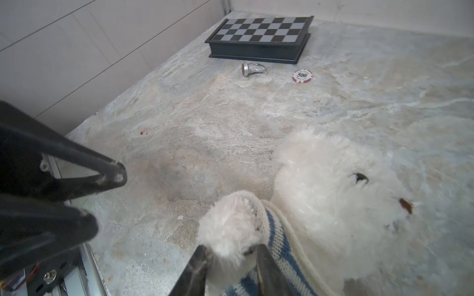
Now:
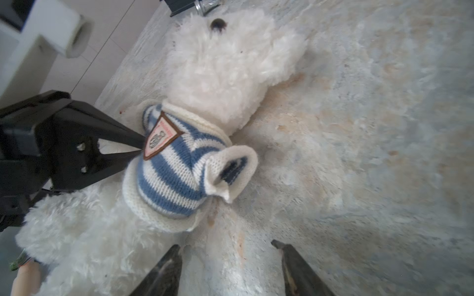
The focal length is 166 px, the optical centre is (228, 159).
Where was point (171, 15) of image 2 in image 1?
[210, 56]
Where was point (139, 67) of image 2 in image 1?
[168, 92]
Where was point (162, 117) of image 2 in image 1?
moved
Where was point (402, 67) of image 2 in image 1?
[421, 206]
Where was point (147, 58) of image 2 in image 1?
[179, 87]
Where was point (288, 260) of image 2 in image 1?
on the gripper
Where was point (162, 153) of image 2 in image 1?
moved
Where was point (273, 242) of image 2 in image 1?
out of view
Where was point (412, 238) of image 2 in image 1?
out of view
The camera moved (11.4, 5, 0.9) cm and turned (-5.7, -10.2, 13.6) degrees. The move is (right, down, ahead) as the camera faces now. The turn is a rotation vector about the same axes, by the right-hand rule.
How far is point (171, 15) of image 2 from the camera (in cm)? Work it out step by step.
Match in image 1: (210, 56)
Lens distortion: small, but non-square pixels can throw off triangulation
Depth by eye: about 44.4 cm
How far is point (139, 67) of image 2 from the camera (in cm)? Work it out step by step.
Match in image 1: (168, 92)
Lens distortion: small, but non-square pixels can throw off triangulation
Depth by eye: about 43.3 cm
